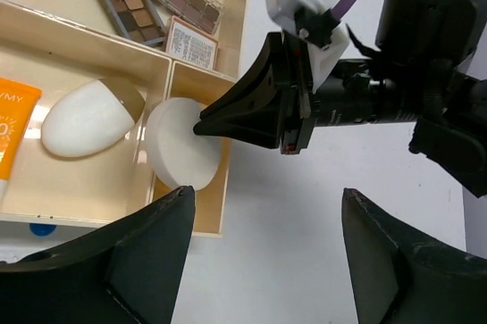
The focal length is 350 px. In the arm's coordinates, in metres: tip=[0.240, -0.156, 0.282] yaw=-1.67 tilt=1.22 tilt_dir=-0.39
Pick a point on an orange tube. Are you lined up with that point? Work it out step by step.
Orange tube: at (19, 98)
Where the gripper would land if it went straight down: (114, 218)
Gap right in the picture ≈ -0.095 m
Gap up in the picture ≈ 0.102 m
Picture right, in the arm's axes = (cos(yaw), sin(yaw)) = (cos(-1.67), sin(-1.67)) = (-0.099, -0.995)
Picture up, in the arm's axes = (-sin(yaw), cos(yaw)) = (0.995, -0.099)
Move = gap right * picture right + gap up * picture up = -0.095 * (-0.099, -0.995) + 0.102 * (0.995, -0.099) = (0.111, 0.084) m
Goal = tip + move = (0.240, -0.156) + (0.111, 0.084) = (0.351, -0.072) m
Length of the move = sqrt(0.111^2 + 0.084^2) = 0.139 m
Lined up (within 0.02 m)? 0.139 >= 0.02, so no
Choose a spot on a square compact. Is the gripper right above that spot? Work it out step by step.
Square compact: at (131, 12)
Where the gripper would land if it went straight down: (114, 218)
Gap right in the picture ≈ -0.009 m (measured parallel to the ground, though from here the point appears right of the landing spot)
Gap up in the picture ≈ 0.223 m
Picture right, in the arm's axes = (cos(yaw), sin(yaw)) = (cos(-1.67), sin(-1.67)) = (-0.099, -0.995)
Picture up, in the arm's axes = (-sin(yaw), cos(yaw)) = (0.995, -0.099)
Move = gap right * picture right + gap up * picture up = -0.009 * (-0.099, -0.995) + 0.223 * (0.995, -0.099) = (0.223, -0.013) m
Goal = tip + move = (0.240, -0.156) + (0.223, -0.013) = (0.463, -0.169) m
Length of the move = sqrt(0.223^2 + (-0.013)^2) = 0.223 m
Lined up (within 0.02 m)? 0.223 >= 0.02, so no
